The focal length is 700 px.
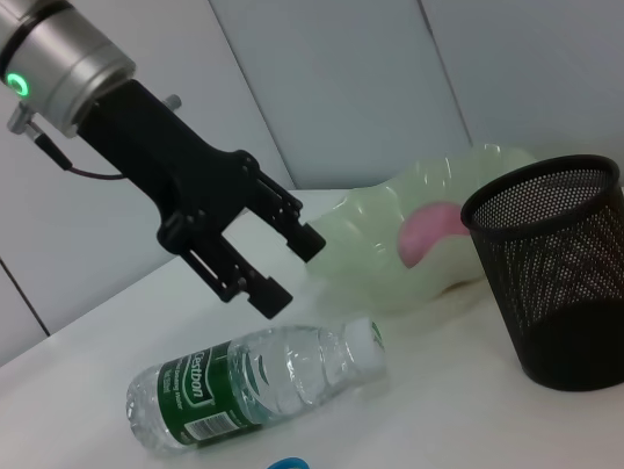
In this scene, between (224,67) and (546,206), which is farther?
(224,67)

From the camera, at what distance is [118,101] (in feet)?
1.27

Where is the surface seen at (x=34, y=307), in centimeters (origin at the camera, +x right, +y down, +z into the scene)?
(-35.3, 9.2, 89.4)

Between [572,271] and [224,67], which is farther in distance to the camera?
[224,67]

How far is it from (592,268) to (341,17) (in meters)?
0.50

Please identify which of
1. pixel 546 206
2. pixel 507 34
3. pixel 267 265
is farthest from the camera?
pixel 267 265

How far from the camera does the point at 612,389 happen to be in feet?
1.23

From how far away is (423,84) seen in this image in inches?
28.46

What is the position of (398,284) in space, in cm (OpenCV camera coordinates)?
(6.4, 3.7, 52.0)

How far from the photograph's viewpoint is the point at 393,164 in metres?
0.83

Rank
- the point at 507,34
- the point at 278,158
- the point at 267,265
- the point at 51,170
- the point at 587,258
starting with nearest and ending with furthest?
the point at 587,258 < the point at 507,34 < the point at 267,265 < the point at 51,170 < the point at 278,158

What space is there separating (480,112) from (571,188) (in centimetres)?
29.2

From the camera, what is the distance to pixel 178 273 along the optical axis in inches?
34.89

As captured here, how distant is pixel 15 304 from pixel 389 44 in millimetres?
552

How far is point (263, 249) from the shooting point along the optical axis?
83.5 centimetres

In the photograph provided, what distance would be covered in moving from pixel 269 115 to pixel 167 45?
0.554ft

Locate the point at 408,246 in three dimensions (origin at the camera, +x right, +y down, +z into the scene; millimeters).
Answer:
(75, 9, 548)

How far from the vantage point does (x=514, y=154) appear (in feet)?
1.96

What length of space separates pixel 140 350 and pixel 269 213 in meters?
0.33

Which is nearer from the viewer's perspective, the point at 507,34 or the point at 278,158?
the point at 507,34

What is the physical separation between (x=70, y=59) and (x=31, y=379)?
0.49m

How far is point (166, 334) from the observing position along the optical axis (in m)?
0.71

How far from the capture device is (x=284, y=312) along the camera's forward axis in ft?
2.10
